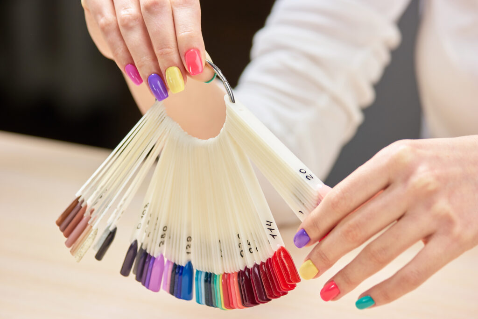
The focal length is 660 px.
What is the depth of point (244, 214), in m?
0.447
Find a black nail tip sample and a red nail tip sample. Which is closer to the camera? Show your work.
Black nail tip sample: pixel (129, 258), depth: about 47.4 cm
Red nail tip sample: pixel (287, 265), depth: about 42.0 cm
Depths: 42.0 < 47.4
Closer to the camera: red nail tip sample
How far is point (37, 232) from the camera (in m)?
0.631
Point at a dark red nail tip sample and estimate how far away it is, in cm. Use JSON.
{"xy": [258, 285], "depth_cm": 43.3}
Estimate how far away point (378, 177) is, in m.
0.395
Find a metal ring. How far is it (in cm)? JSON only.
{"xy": [223, 80], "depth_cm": 43.5}
